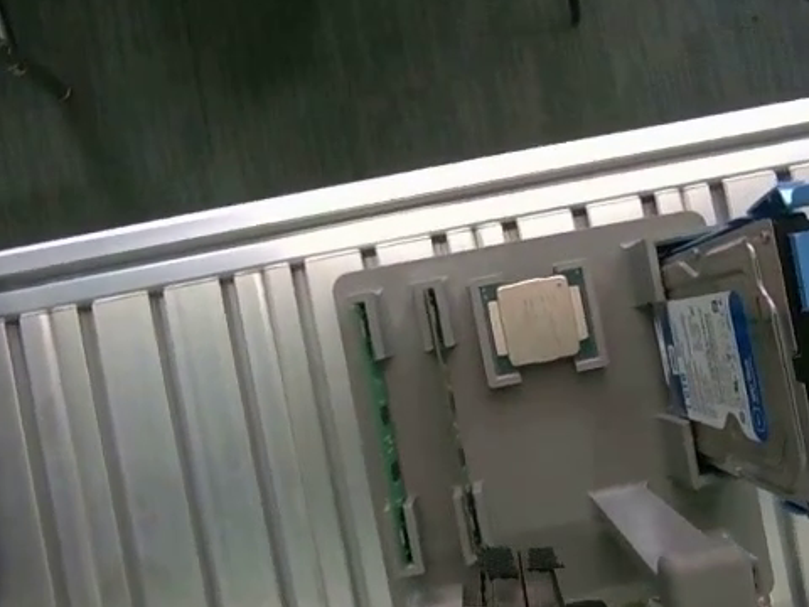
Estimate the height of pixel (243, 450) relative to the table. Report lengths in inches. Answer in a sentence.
Pixel (243, 450) is 0 inches above the table.
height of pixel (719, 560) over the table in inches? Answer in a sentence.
Relative to the table, the height of pixel (719, 560) is 6 inches.
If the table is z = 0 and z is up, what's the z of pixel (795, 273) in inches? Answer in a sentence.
Relative to the table, the height of pixel (795, 273) is 6 inches.
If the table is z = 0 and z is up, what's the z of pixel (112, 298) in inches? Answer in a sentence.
Measured up from the table, pixel (112, 298) is at 0 inches.
